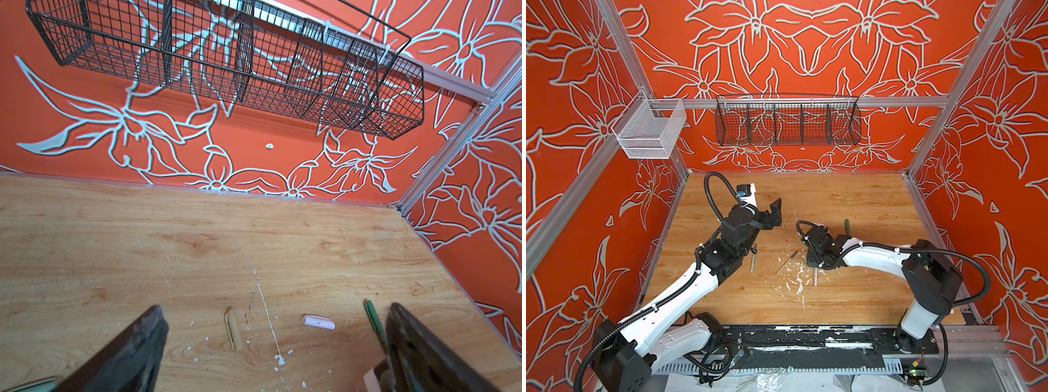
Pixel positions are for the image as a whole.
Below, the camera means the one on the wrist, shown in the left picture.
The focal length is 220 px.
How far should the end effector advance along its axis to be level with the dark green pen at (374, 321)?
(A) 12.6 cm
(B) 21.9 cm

(B)

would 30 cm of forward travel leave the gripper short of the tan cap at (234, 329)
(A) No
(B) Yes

(A)

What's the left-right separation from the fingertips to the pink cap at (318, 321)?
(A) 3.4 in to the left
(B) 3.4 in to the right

(B)

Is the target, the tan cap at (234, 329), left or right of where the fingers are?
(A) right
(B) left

(B)

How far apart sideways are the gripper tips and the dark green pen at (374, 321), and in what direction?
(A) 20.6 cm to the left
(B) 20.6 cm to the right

(B)

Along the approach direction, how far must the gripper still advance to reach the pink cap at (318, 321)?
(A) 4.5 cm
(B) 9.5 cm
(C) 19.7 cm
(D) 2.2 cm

(C)

